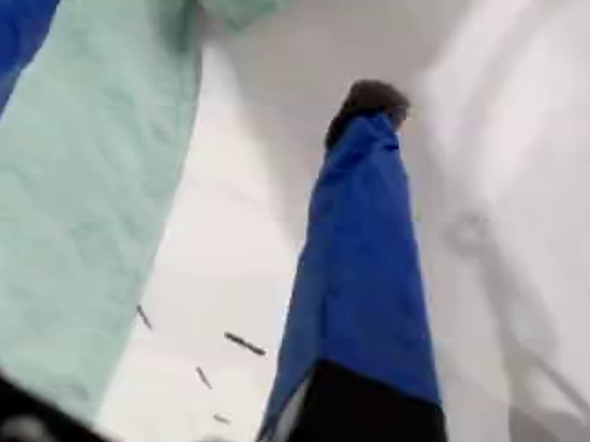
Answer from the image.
<question>Determine whether pixel (483,119) or pixel (97,366) is closer to the camera.</question>
<answer>Pixel (483,119)</answer>
<question>Tell me the distance from the viewpoint to pixel (264,261).</question>
<answer>11.8 inches</answer>
<question>What's the 3D distance pixel (483,119) to pixel (97,366)?</question>
<answer>6.9 inches</answer>
<question>If I'm looking through this camera, how far away is pixel (485,277)?</question>
<answer>10.8 inches</answer>
